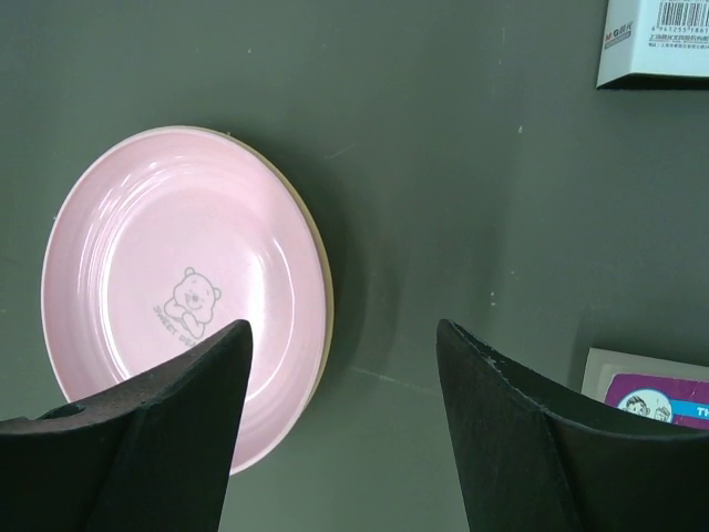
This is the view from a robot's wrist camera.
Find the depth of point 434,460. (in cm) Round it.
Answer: 24 centimeters
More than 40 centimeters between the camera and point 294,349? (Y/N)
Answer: N
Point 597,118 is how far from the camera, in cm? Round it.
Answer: 20 centimeters
